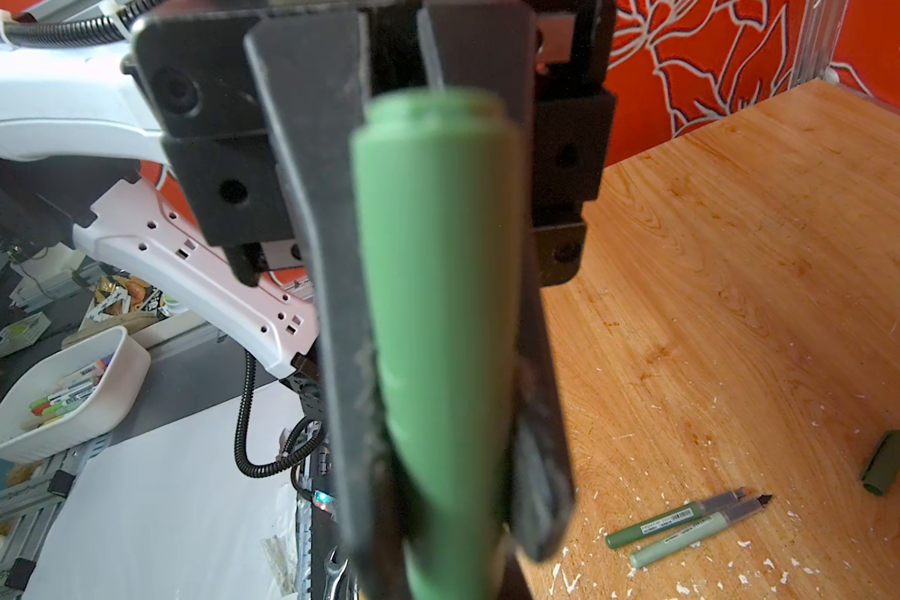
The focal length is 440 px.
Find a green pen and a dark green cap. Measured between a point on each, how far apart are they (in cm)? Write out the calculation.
Green pen: at (688, 512), depth ≈ 35.7 cm
Dark green cap: at (895, 445), depth ≈ 34.3 cm
Difference across the image ≈ 16.6 cm
Depth difference = 35.7 - 34.3 = 1.4 cm
Distance = √(difference across the image² + depth difference²) = √(16.6² + 1.4²) = 16.7 cm
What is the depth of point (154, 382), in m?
0.711
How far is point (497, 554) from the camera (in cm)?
6.0
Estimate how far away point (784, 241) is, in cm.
50.3
